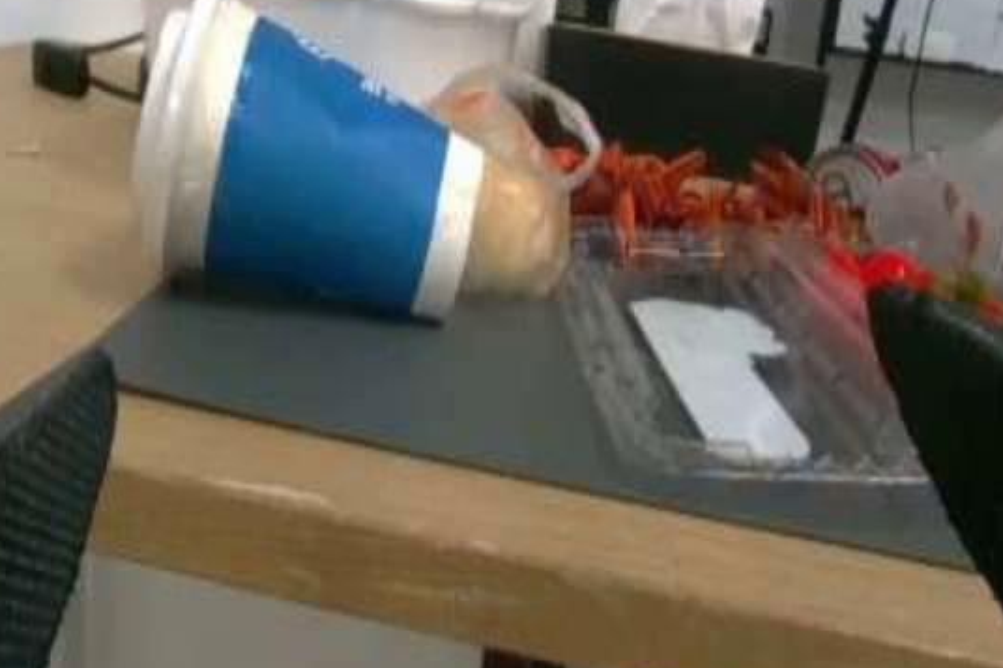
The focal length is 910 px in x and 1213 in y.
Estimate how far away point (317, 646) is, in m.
0.987
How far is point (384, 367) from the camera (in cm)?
31.1
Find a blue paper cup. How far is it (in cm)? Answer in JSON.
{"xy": [289, 174], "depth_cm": 32.4}
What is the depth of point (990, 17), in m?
2.381
